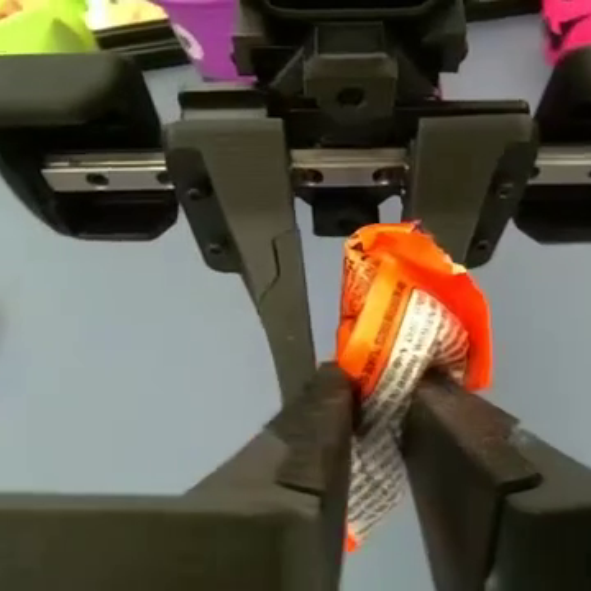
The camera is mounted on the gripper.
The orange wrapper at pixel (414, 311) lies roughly 21 mm from the fingertips.
